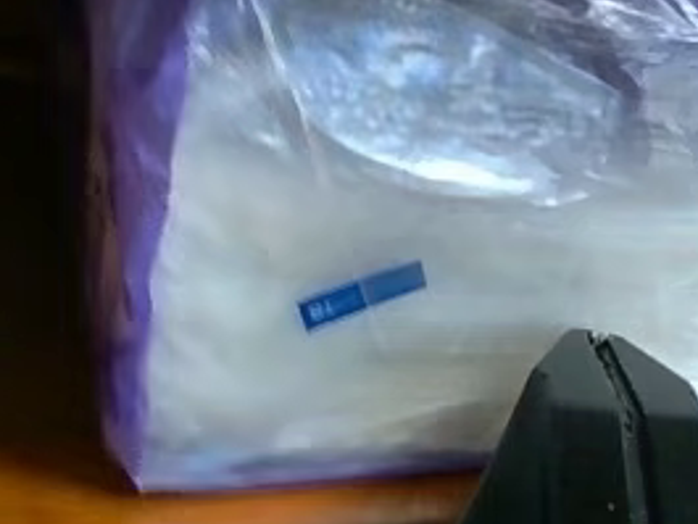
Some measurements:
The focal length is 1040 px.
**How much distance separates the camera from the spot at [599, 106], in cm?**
11.3 centimetres.

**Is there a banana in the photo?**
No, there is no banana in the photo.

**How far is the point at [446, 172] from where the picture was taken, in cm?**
About 10.9 centimetres.

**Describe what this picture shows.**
A clear plastic package with purple edges and a small blue label rests on an orange-brown surface, with a black gripper at the lower right.

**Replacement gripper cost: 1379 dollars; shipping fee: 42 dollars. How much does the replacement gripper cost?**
The replacement gripper costs 1379 dollars.

